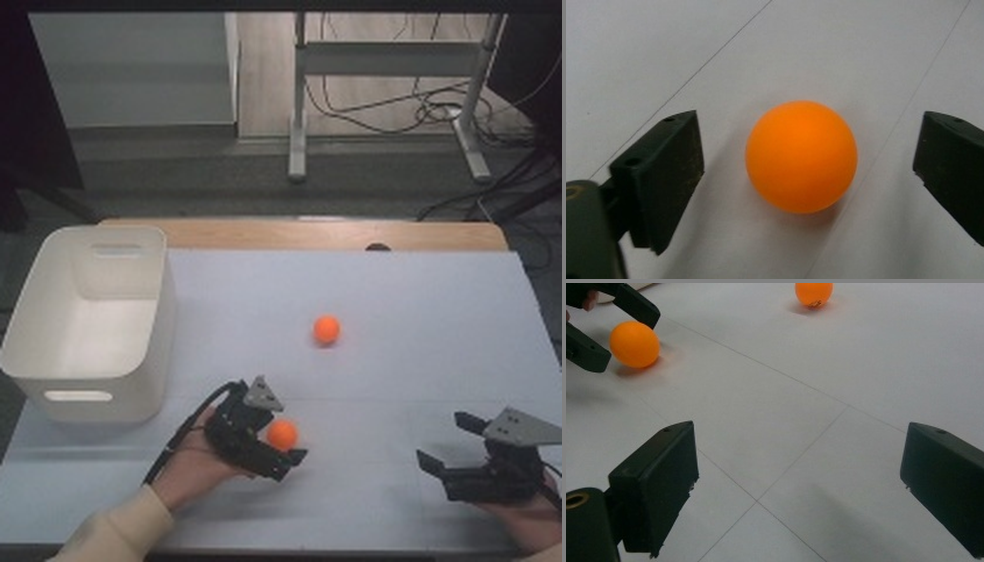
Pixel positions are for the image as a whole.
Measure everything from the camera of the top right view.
the orange ball at x=802, y=155 width, estimated (cm) = 4
